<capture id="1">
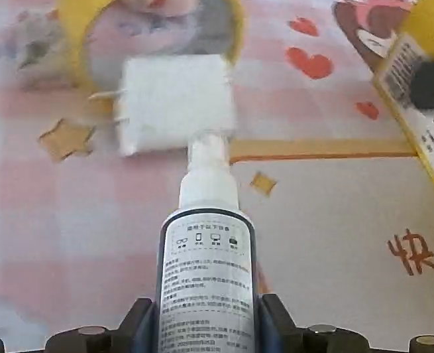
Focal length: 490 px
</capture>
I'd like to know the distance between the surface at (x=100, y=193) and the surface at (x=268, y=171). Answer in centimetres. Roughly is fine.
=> 9
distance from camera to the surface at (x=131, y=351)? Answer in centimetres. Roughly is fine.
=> 10
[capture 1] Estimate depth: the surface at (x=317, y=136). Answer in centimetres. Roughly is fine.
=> 28
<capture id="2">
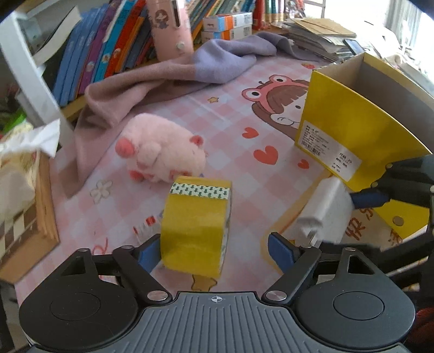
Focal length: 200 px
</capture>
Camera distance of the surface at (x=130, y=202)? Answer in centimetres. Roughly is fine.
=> 24
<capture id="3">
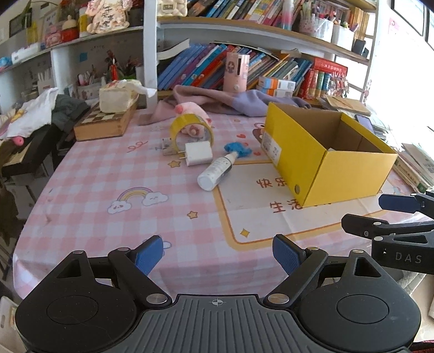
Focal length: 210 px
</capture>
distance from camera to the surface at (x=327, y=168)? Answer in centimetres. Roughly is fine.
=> 29
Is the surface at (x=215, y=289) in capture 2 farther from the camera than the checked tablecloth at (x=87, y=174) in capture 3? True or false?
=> false
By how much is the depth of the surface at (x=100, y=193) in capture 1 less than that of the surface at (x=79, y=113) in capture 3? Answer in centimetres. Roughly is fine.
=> 36
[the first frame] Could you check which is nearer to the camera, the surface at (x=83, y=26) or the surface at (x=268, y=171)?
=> surface at (x=83, y=26)
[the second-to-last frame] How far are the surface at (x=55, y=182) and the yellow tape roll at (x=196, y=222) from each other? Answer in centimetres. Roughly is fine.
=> 31
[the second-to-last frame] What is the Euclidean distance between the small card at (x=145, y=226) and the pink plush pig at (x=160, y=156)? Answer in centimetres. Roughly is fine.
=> 8
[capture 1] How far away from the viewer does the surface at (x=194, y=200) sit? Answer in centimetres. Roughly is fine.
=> 15
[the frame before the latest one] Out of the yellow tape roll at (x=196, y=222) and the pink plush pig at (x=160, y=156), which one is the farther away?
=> pink plush pig
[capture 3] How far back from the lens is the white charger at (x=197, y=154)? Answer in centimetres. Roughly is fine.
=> 40
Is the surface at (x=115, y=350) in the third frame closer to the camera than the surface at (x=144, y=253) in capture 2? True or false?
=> true
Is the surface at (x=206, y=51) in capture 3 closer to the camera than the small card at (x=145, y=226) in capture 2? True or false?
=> false
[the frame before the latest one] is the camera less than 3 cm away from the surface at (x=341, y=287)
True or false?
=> false
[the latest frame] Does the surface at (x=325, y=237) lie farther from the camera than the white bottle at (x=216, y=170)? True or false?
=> false
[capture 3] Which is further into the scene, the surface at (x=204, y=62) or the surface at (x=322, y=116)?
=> surface at (x=204, y=62)
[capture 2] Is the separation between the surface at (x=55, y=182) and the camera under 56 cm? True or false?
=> true
